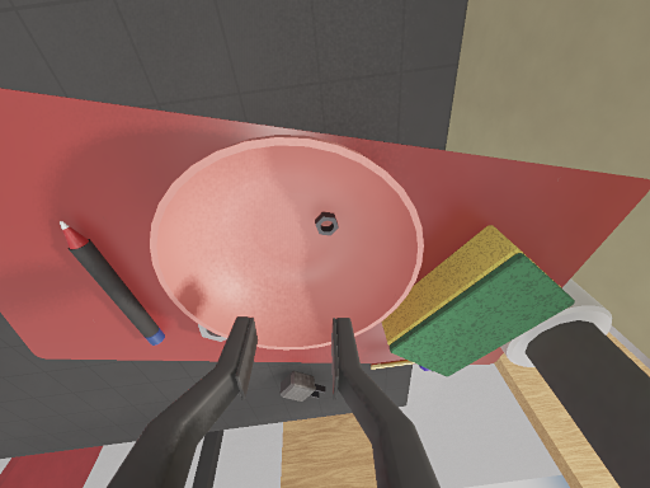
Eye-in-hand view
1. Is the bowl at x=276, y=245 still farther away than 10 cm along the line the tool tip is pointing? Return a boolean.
False
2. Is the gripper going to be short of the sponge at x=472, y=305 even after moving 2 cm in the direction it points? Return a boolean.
True
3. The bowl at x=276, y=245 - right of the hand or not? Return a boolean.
False
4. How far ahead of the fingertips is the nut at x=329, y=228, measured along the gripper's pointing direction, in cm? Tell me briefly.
6.8 cm in the pointing direction.
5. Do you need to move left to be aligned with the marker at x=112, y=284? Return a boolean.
True
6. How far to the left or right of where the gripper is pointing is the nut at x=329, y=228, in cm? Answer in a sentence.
That's 1.7 cm to the right.
